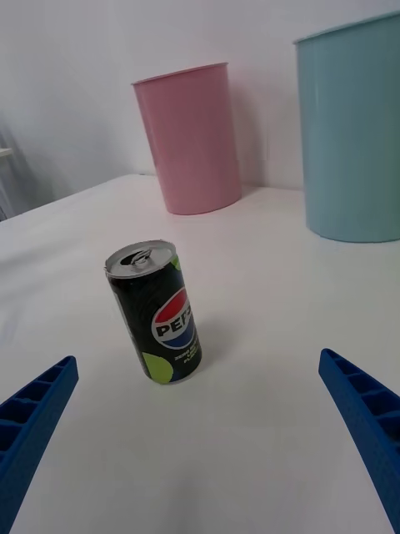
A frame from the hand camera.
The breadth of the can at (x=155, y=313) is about 1.9 inches.
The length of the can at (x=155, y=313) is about 4.4 inches.
